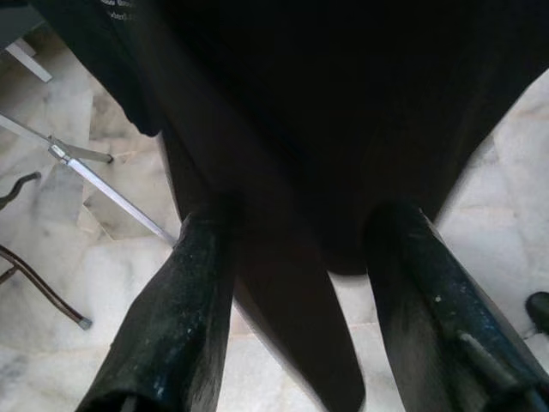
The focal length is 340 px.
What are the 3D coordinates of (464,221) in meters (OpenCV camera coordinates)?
(0.426, 0.034, 0.764)

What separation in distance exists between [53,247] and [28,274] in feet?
0.543

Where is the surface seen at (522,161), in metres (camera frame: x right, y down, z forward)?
(0.579, -0.104, 0.793)

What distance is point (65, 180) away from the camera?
45.75 inches

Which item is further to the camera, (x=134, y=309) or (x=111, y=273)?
(x=111, y=273)

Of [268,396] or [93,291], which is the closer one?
[268,396]

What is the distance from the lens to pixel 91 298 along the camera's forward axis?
93.5 centimetres

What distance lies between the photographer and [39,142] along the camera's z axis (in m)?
0.714

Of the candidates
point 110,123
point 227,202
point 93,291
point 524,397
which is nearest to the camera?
point 524,397

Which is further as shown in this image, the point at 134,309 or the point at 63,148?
the point at 63,148

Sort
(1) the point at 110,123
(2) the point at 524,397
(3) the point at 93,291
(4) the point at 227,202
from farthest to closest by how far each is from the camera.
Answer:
(1) the point at 110,123 → (3) the point at 93,291 → (4) the point at 227,202 → (2) the point at 524,397

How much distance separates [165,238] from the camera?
92.0 centimetres

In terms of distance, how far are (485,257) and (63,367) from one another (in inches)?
40.93

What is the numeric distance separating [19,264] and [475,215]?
109.9cm

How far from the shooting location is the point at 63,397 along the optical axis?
33.28 inches

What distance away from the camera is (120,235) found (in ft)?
3.259

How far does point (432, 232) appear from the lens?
76 mm

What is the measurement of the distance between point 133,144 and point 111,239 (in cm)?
33.4

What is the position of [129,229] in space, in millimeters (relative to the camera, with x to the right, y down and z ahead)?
(-415, 66, 995)

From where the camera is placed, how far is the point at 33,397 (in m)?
0.868

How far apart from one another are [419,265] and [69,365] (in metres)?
1.050

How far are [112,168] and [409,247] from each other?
119.3 centimetres

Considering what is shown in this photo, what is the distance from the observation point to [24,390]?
0.882 meters
